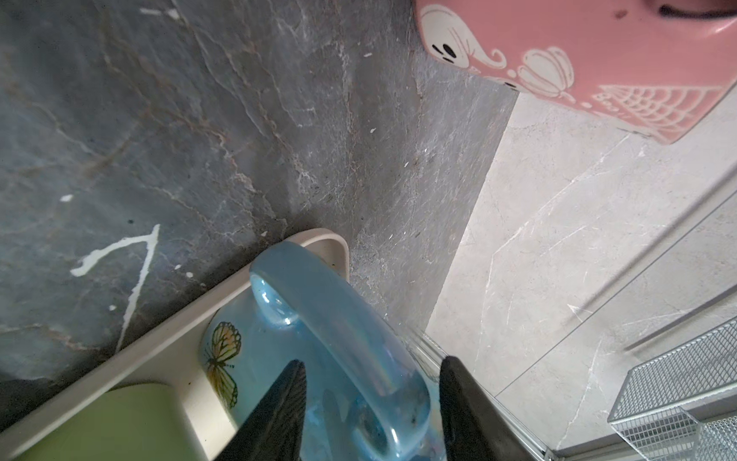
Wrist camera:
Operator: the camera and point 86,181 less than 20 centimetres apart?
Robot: Yep.
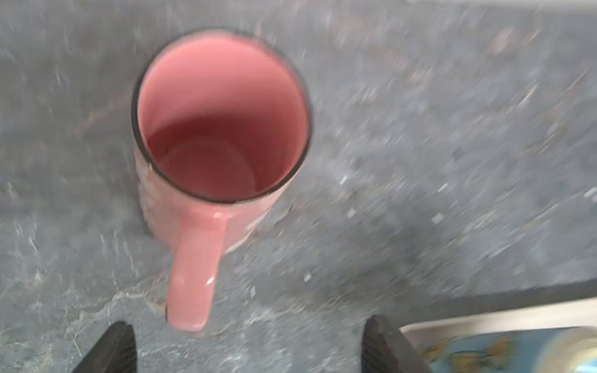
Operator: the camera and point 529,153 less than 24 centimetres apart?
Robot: Nope.
